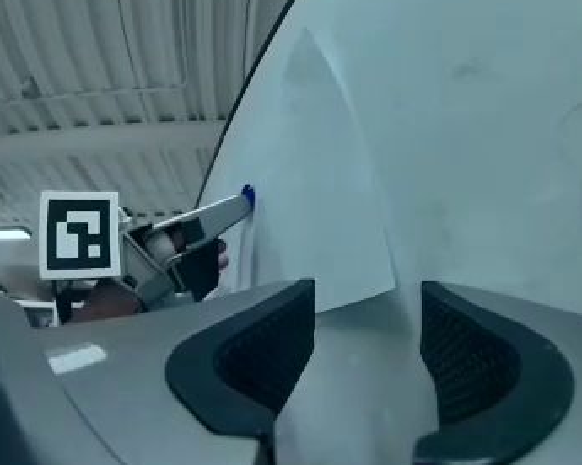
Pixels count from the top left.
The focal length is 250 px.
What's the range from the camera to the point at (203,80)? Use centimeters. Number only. 152.8
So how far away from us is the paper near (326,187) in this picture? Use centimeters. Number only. 17.2
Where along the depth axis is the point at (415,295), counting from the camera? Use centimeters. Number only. 11.0
